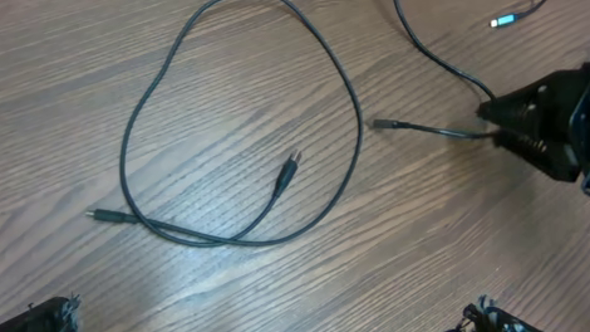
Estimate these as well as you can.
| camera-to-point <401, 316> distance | 15 inches |
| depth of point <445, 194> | 18 inches |
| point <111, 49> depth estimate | 15 inches |
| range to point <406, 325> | 15 inches |
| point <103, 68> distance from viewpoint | 15 inches |
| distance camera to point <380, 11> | 19 inches |
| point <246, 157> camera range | 15 inches |
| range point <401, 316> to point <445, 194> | 6 inches |
